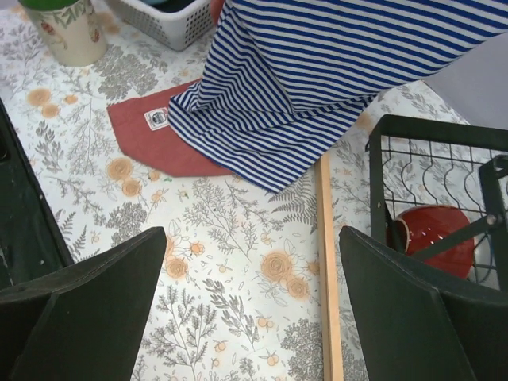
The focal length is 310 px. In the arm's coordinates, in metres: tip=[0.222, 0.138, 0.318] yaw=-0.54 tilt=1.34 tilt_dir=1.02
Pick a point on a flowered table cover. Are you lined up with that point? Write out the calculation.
Flowered table cover: pixel (235, 317)
Where the gripper would land if it went straight down: (236, 309)
Gap right in the picture ~ -0.002 m
Gap up in the picture ~ -0.010 m
Picture right, in the arm's axes = (cos(yaw), sin(yaw)) = (cos(-0.54), sin(-0.54)) = (0.858, -0.514)
Picture up, in the arm's axes = (-sin(yaw), cos(yaw)) = (0.514, 0.858)
Move = gap right * picture right + gap up * picture up = -0.002 * (0.858, -0.514) + (-0.010) * (0.514, 0.858) = (-0.007, -0.008) m
New position = tip + move = (0.222, 0.138) + (-0.007, -0.008) = (0.215, 0.130) m
Length of the move = sqrt((-0.007)**2 + (-0.008)**2) = 0.011 m
Lined up (within 0.02 m)? 0.011 < 0.02, so yes
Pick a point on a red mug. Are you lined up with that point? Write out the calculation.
Red mug: pixel (422, 225)
Where the gripper would land if it went straight down: (236, 309)
Gap right in the picture ~ 0.226 m
Gap up in the picture ~ 0.090 m
Picture right, in the arm's axes = (cos(yaw), sin(yaw)) = (cos(-0.54), sin(-0.54)) = (0.858, -0.514)
Picture up, in the arm's axes = (-sin(yaw), cos(yaw)) = (0.514, 0.858)
Move = gap right * picture right + gap up * picture up = 0.226 * (0.858, -0.514) + 0.090 * (0.514, 0.858) = (0.240, -0.039) m
New position = tip + move = (0.222, 0.138) + (0.240, -0.039) = (0.462, 0.099) m
Length of the move = sqrt(0.240**2 + (-0.039)**2) = 0.243 m
Lined up (within 0.02 m)? 0.243 >= 0.02, so no
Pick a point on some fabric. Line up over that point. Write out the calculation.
Fabric: pixel (295, 67)
Where the gripper would land if it went straight down: (236, 309)
Gap right in the picture ~ 0.059 m
Gap up in the picture ~ 0.258 m
Picture right, in the arm's axes = (cos(yaw), sin(yaw)) = (cos(-0.54), sin(-0.54)) = (0.858, -0.514)
Picture up, in the arm's axes = (-sin(yaw), cos(yaw)) = (0.514, 0.858)
Move = gap right * picture right + gap up * picture up = 0.059 * (0.858, -0.514) + 0.258 * (0.514, 0.858) = (0.183, 0.191) m
New position = tip + move = (0.222, 0.138) + (0.183, 0.191) = (0.405, 0.329) m
Length of the move = sqrt(0.183**2 + 0.191**2) = 0.265 m
Already lined up (within 0.02 m)? 0.265 >= 0.02, so no
